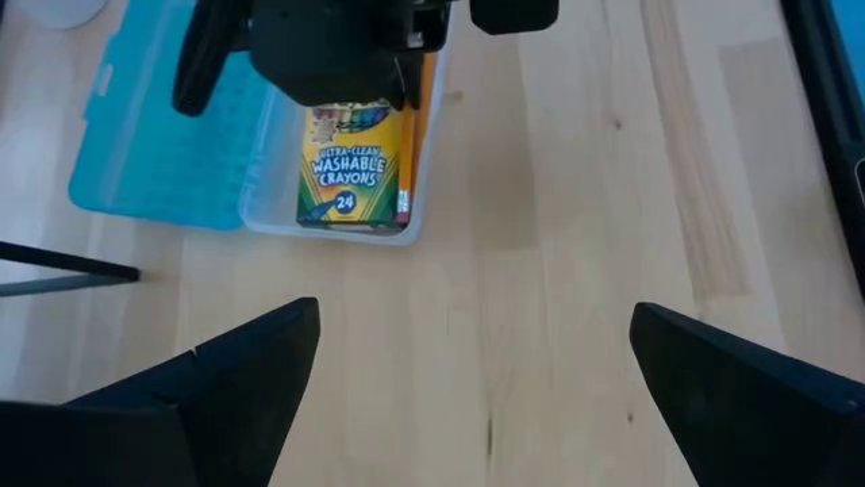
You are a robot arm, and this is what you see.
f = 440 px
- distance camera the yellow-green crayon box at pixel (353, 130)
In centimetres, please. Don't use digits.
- Thirty centimetres.
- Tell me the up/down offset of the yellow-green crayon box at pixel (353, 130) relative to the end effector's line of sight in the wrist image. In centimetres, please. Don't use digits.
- Three centimetres up.
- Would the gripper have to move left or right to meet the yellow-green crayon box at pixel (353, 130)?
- Left.
